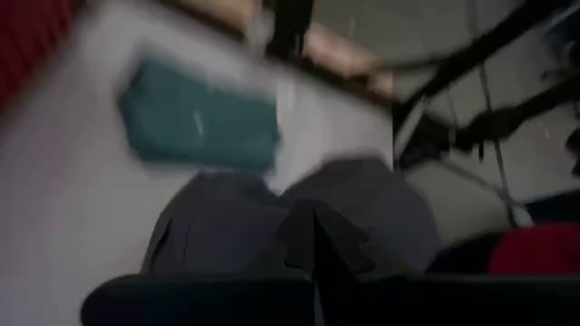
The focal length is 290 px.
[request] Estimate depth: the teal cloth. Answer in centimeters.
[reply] Close to 54.0 cm.
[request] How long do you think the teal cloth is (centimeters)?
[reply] That's around 29.0 cm.
